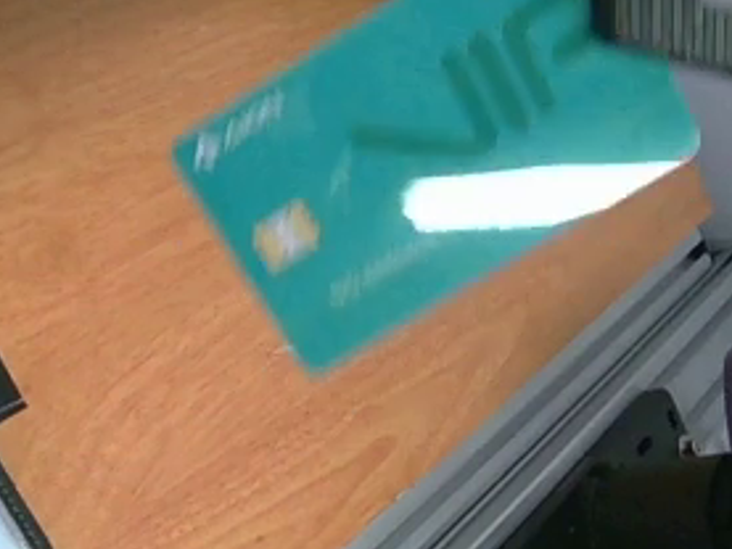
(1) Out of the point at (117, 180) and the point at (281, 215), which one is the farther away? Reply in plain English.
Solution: The point at (117, 180).
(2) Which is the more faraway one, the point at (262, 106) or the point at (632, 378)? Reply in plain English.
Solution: Probably the point at (632, 378).
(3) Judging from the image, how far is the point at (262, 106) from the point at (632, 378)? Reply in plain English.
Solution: Around 0.406 m.
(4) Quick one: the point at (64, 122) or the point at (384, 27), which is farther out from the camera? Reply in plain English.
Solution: Probably the point at (64, 122).
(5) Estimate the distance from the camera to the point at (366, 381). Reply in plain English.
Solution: About 0.410 m.
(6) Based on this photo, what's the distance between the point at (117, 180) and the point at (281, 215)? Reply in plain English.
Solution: Around 0.163 m, point to point.
